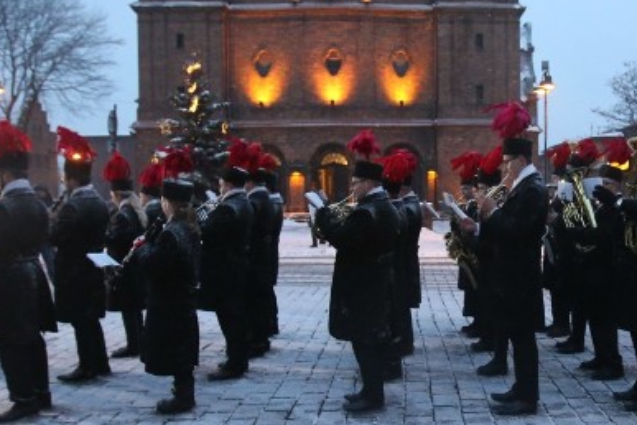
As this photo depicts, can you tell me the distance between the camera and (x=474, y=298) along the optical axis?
9.36 metres

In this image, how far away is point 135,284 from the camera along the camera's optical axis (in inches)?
328

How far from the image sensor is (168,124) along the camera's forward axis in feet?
98.8

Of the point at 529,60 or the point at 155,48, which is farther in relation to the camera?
the point at 529,60

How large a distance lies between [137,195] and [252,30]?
35.7m

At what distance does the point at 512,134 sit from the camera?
6.12m

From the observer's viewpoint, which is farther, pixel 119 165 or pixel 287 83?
pixel 287 83

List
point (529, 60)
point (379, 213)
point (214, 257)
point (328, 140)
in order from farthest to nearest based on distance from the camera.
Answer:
1. point (529, 60)
2. point (328, 140)
3. point (214, 257)
4. point (379, 213)

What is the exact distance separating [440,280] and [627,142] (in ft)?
30.6

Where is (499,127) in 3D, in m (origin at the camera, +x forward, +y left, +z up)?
(6.19, -1.54, 0.73)

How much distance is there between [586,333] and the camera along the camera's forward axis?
1011cm

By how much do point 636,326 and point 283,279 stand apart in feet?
38.6

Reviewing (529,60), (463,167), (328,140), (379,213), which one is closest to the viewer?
(379,213)

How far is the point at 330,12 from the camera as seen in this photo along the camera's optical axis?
140 feet

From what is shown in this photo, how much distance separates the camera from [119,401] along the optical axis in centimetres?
701

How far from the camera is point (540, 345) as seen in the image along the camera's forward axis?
29.4 ft

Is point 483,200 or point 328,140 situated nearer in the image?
point 483,200

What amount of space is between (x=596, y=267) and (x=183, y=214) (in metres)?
4.00

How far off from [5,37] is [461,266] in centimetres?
4007

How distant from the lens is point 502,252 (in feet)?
19.8

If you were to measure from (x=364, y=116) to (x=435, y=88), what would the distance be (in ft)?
14.4

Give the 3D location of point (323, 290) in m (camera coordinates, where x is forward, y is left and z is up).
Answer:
(14.92, -0.15, -1.55)

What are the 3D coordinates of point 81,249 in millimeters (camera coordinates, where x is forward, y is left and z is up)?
(7787, 2220, -367)
